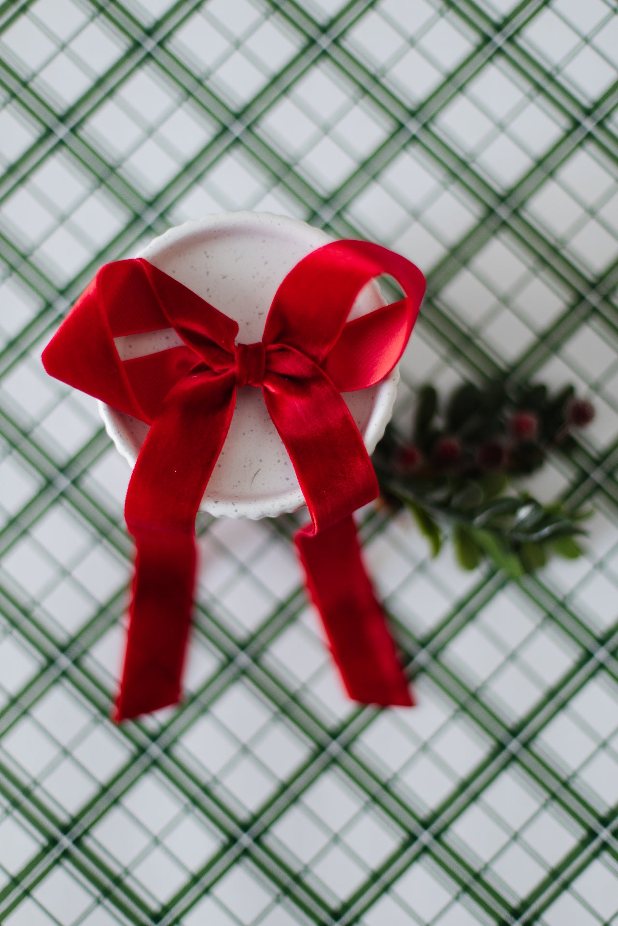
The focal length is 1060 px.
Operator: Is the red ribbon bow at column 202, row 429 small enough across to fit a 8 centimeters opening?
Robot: No.
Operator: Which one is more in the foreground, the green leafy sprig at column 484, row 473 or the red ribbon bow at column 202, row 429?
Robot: The red ribbon bow.
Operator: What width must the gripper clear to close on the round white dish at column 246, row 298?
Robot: Approx. 10.0 centimeters.
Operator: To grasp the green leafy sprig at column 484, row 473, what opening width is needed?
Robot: Approx. 7.5 centimeters.
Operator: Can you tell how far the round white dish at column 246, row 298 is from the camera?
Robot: Approx. 35.7 centimeters.
